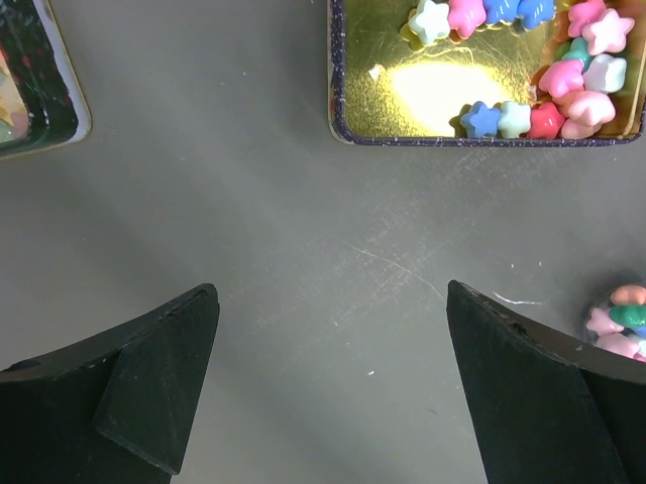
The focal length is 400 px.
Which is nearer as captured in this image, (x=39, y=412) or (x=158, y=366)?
(x=39, y=412)

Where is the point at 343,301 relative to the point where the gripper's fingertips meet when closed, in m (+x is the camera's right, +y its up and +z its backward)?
(0.010, -0.023, -0.133)

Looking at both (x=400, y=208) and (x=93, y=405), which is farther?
(x=400, y=208)

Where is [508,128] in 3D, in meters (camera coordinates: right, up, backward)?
(0.111, 0.071, -0.242)

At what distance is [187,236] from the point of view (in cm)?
26.1

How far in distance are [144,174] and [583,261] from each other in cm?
31.5

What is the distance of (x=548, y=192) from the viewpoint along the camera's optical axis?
274 millimetres

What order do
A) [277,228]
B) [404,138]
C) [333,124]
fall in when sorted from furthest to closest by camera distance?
[277,228] > [333,124] > [404,138]

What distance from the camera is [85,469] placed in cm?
7.4

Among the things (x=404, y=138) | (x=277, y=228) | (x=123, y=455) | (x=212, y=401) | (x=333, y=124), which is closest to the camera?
(x=123, y=455)

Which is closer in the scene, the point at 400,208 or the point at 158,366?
the point at 158,366

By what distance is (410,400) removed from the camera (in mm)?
307

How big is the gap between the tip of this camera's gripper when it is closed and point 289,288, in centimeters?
13.1

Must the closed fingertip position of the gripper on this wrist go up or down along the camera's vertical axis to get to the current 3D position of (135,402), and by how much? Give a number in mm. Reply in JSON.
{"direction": "down", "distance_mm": 17}

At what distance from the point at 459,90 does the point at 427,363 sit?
19.6 centimetres

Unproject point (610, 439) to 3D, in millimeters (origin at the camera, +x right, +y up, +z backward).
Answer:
(44, -31, -61)

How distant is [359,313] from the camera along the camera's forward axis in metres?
0.28

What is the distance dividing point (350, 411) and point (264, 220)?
0.16 m

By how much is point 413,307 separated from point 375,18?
7.54 inches

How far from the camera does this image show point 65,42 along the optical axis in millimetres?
228

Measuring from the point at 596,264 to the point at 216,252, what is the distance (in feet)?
0.91

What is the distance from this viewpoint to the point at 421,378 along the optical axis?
303mm

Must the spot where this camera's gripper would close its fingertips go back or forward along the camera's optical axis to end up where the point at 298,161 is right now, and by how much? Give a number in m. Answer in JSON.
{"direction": "forward", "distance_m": 0.106}

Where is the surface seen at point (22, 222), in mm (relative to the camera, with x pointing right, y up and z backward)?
(-196, 13, -250)

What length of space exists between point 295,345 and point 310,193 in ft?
0.36

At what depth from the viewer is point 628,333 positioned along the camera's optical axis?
0.875ft

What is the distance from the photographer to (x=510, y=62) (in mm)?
245
